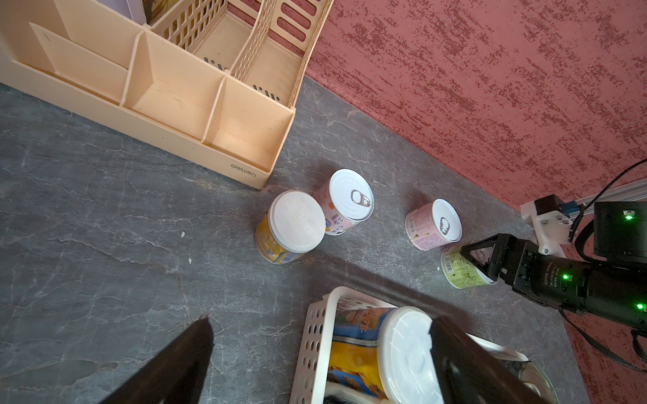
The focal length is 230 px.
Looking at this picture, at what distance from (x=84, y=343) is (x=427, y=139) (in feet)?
2.21

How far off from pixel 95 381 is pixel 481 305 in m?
0.57

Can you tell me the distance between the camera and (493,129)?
0.54 meters

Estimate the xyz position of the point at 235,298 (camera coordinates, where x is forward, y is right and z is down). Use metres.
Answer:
(0.255, -0.096, 0.103)

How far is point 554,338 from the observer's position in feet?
1.74

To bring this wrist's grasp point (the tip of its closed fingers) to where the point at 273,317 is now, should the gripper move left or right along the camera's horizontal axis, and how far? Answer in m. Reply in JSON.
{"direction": "left", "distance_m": 0.056}

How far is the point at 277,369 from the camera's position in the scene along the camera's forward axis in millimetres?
248

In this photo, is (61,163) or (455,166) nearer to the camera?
(61,163)

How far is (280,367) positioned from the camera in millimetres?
250

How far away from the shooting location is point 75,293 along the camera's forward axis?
0.20m

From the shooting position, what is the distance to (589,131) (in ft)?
1.63

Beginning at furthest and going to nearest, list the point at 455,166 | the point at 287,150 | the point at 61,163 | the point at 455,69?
the point at 455,166 → the point at 455,69 → the point at 287,150 → the point at 61,163

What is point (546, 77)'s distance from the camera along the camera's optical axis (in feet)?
1.41

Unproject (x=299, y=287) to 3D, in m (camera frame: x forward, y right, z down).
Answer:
(0.294, -0.028, 0.106)

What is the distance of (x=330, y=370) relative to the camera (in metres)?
0.22

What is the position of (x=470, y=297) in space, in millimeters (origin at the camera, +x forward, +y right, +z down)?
(446, 296, 179)

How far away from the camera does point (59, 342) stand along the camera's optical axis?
18.4 centimetres

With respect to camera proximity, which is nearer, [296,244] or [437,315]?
[296,244]

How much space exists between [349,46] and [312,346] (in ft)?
1.58

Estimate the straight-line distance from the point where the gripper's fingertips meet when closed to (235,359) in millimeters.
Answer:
195

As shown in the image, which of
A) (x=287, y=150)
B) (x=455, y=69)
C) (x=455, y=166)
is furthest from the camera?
(x=455, y=166)

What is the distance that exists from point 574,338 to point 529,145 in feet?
1.61

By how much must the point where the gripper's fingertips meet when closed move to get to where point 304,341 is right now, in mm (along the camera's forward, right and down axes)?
(165, -19, 101)

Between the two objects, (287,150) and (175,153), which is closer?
(175,153)

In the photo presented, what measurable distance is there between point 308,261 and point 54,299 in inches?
9.54

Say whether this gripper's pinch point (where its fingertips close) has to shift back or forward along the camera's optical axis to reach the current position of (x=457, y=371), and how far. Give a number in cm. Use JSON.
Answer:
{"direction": "back", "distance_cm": 1.8}

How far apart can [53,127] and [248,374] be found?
0.32m
